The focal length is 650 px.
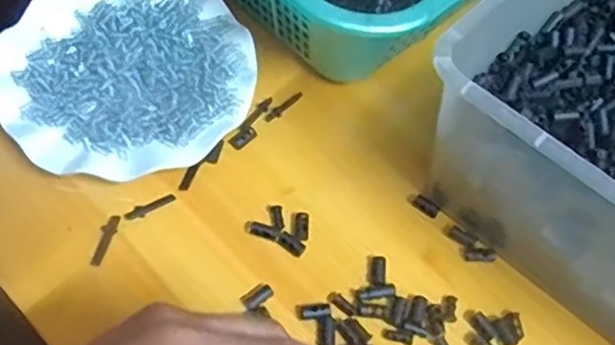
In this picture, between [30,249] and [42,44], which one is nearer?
[30,249]

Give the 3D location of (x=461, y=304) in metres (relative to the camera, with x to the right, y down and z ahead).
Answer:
(0.099, 0.085, 0.425)

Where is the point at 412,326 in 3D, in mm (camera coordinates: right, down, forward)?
(65, 96, 411)

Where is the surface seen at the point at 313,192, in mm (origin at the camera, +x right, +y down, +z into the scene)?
(4, 14, 463)

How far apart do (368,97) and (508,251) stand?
15.5 centimetres

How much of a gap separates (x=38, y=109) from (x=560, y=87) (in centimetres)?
36.3

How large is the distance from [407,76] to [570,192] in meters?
0.145

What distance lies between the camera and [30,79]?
457 mm

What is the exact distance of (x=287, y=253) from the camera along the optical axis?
431 mm

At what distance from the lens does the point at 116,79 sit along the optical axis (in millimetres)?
466

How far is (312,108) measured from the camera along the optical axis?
49.6cm

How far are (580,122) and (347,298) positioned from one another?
0.204 m

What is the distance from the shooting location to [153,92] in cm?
46.7

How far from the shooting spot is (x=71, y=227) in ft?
1.384

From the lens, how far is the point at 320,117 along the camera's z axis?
19.43 inches

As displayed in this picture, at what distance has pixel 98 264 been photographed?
41.3 centimetres

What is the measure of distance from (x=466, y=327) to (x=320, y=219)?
4.59 inches

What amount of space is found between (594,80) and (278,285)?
0.263 metres

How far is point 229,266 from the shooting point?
0.421 meters

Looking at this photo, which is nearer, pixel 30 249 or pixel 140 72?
pixel 30 249
